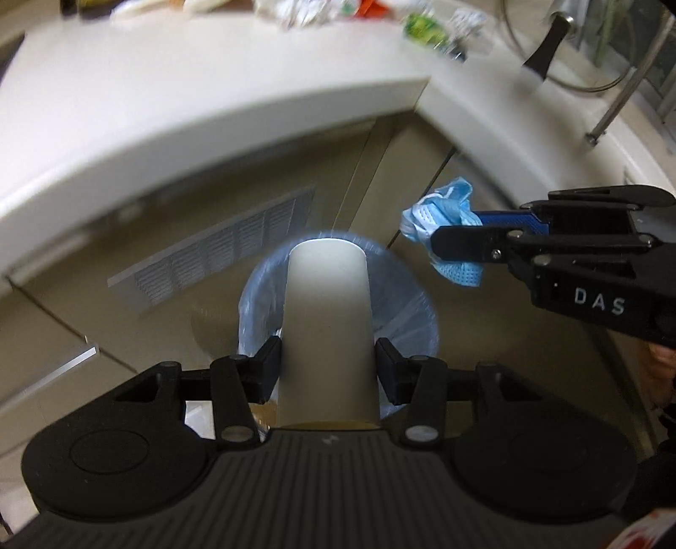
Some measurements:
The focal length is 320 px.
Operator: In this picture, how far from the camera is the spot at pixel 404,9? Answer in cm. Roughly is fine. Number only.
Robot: 31
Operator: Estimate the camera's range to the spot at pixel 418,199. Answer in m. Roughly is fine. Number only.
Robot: 0.36
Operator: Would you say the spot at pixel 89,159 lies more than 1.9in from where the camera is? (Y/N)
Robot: Y
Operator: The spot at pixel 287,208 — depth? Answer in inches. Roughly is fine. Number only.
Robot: 13
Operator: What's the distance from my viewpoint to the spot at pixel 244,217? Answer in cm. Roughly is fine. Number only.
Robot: 29
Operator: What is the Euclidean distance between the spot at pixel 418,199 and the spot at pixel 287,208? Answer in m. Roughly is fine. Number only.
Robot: 0.15
